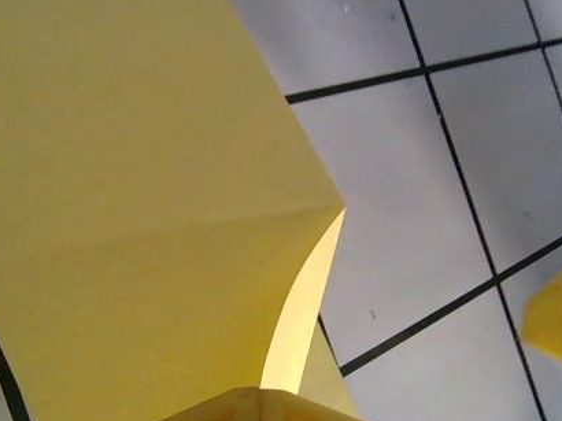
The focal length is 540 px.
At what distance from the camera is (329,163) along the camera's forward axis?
0.687ft

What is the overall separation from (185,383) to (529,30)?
26.8cm

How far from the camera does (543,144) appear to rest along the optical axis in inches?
11.43

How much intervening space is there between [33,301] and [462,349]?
6.78 inches

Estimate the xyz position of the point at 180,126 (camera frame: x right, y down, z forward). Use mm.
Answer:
(-30, -25, 162)

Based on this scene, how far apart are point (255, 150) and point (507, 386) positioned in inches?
6.46

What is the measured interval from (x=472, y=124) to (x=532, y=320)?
0.107m

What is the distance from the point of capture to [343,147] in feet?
0.704

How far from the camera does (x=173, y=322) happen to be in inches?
5.71

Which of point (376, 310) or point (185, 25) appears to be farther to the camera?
point (376, 310)

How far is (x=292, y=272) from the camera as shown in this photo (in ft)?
0.492

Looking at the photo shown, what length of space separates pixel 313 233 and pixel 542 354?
166 millimetres

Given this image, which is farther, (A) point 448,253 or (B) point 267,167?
(A) point 448,253

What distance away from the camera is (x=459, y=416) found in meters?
0.223

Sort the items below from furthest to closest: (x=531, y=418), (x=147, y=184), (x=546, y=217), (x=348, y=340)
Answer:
(x=546, y=217), (x=531, y=418), (x=348, y=340), (x=147, y=184)

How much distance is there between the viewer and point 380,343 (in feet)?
0.680

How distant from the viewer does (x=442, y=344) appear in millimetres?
225

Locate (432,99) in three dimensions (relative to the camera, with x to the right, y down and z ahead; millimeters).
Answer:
(68, -50, 248)

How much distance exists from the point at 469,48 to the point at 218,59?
0.492 ft

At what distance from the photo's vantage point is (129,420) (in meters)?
0.140

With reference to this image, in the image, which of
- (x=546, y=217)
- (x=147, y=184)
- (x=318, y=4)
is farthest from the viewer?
(x=546, y=217)

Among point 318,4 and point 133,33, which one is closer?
point 133,33

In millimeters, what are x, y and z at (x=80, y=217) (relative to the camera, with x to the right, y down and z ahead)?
(-55, 2, 146)
